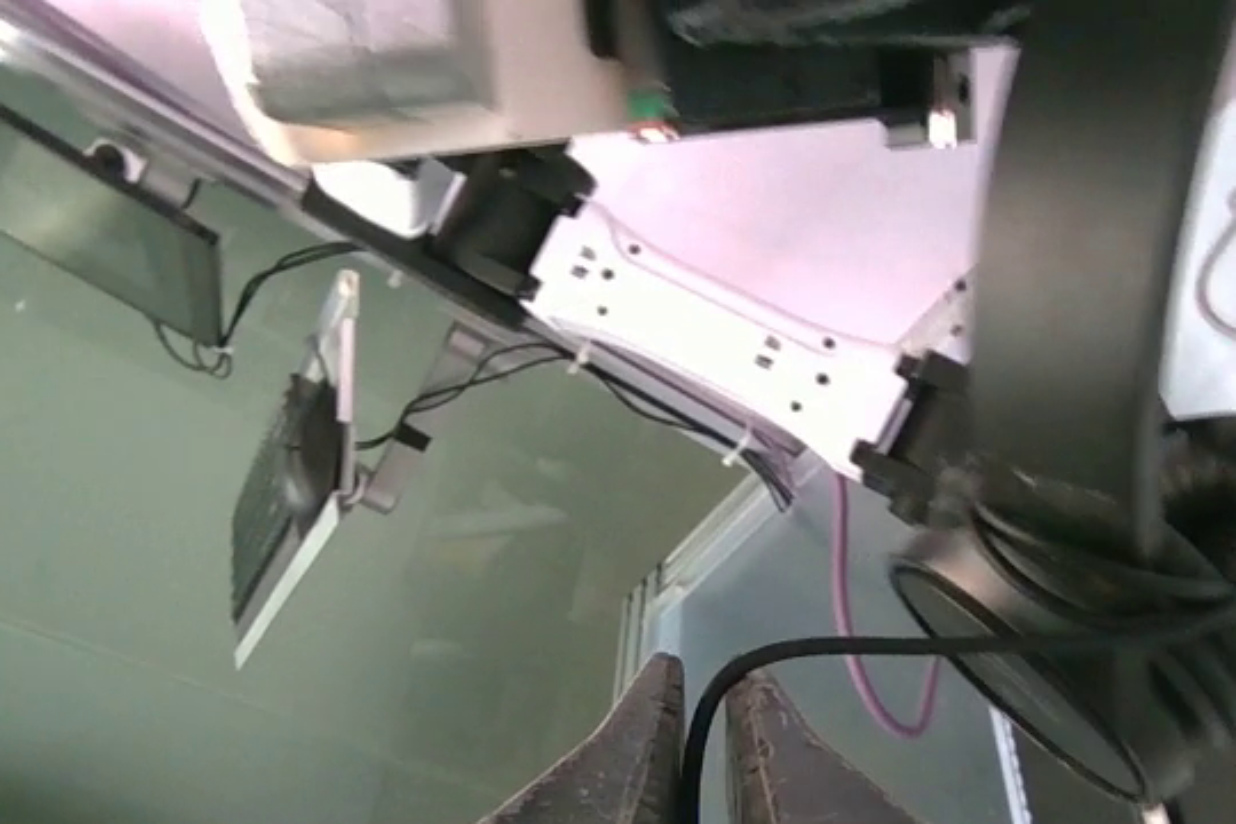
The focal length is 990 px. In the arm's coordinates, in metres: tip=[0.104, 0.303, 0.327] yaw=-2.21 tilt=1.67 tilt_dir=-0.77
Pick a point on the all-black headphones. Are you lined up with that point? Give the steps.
All-black headphones: at (1141, 523)
Going straight down, the gripper lands: right of the picture
Gap right in the picture ≈ 0.056 m, ignoring height (the point only appears left of the landing spot because of the viewpoint)
Gap up in the picture ≈ 0.004 m
Picture right, in the arm's axes = (cos(yaw), sin(yaw)) = (cos(-2.21), sin(-2.21)) = (-0.597, -0.803)
Picture up, in the arm's axes = (-sin(yaw), cos(yaw)) = (0.803, -0.597)
Move = gap right · picture right + gap up · picture up = 0.056 · (-0.597, -0.803) + 0.004 · (0.803, -0.597) = (-0.030, -0.047) m
Goal = tip + move = (0.104, 0.303) + (-0.030, -0.047) = (0.074, 0.256) m
Length of the move = √((-0.030)² + (-0.047)²) = 0.056 m
Lined up (within 0.02 m)? 0.056 ≥ 0.02, so no
